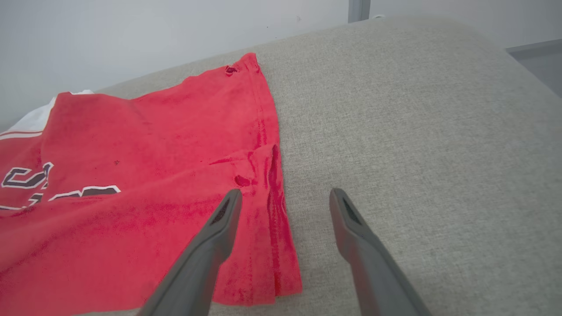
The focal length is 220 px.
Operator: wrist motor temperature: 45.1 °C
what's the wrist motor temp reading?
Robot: 45.1 °C
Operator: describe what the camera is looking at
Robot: A red piece of fabric, possibly a shirt, lies folded over on the left of a grey speckled surface with a rounded far corner. The right side of the surface is clear. Two dark gripper fingers reach in from the bottom.
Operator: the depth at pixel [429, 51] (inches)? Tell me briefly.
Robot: Looks like 9.5 inches.
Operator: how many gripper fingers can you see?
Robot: Two gripper fingers are visible.
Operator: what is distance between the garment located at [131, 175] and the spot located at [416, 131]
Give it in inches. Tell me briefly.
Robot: 9.7 inches
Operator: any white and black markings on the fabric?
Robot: Yes, near the left edge.
